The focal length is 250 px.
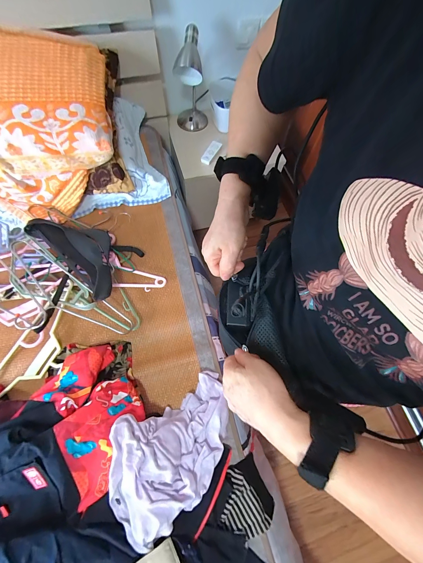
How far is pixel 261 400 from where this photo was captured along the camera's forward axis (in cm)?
24.8

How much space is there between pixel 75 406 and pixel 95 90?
85.1 cm

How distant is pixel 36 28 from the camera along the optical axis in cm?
72.6

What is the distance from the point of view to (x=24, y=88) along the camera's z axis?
0.68m

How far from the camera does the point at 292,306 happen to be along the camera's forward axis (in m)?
0.33

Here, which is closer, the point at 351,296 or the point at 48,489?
the point at 351,296

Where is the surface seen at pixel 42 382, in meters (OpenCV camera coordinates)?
(-0.442, 0.264, 0.651)

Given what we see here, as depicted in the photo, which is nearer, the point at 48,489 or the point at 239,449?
the point at 48,489

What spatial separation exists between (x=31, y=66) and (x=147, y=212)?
0.48 m

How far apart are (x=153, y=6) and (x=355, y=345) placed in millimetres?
1138

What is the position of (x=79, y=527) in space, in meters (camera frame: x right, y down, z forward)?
(-0.245, 0.458, 0.464)

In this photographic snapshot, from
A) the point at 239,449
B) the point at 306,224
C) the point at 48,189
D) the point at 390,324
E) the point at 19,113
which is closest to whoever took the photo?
the point at 390,324

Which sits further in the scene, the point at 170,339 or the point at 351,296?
the point at 170,339

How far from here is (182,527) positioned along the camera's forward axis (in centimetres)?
49.7

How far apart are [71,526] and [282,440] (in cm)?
50.7

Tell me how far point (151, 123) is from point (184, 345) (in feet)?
2.98

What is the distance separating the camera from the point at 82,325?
0.71 metres

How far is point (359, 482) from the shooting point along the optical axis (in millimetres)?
191

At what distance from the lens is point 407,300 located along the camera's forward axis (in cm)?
19.4

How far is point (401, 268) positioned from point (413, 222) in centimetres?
3.6

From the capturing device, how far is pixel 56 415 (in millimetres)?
533

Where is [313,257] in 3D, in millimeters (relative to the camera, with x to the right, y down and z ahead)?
(104, -25, 254)

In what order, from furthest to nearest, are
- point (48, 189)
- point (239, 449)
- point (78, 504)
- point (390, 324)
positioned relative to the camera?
point (48, 189), point (239, 449), point (78, 504), point (390, 324)
